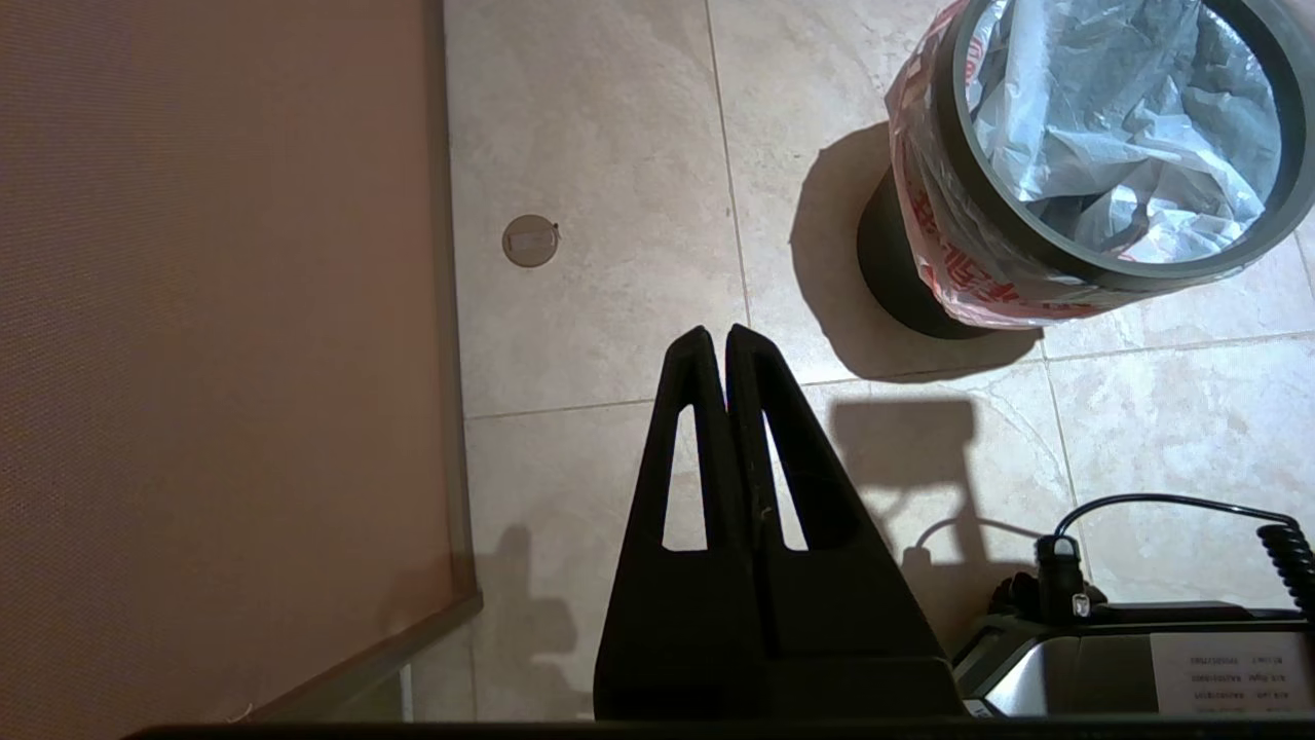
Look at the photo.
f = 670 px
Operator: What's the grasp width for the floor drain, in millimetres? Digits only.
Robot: 59
